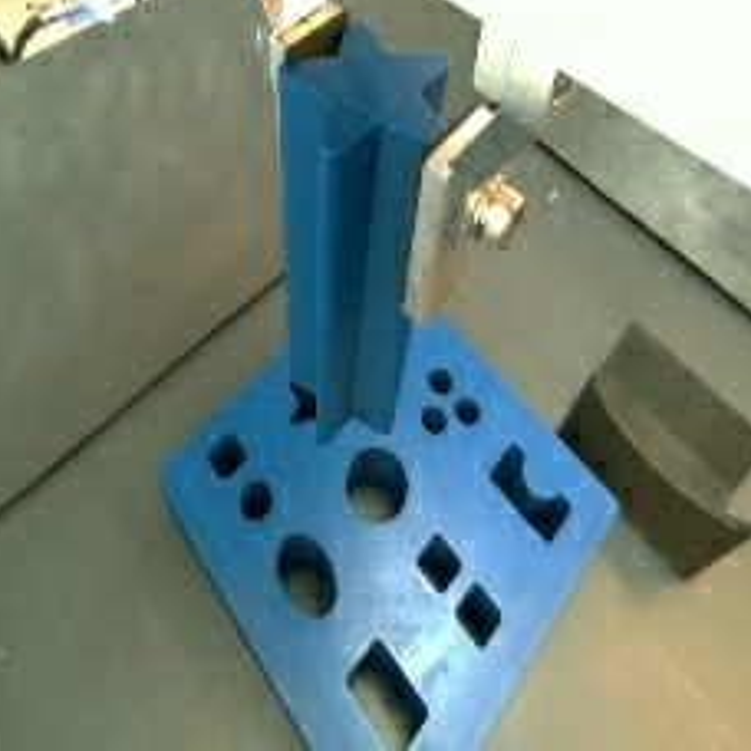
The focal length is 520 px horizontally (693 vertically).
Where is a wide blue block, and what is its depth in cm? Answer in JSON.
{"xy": [449, 601], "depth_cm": 31.6}
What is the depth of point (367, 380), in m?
0.163
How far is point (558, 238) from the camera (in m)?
0.538
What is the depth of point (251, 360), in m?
0.453
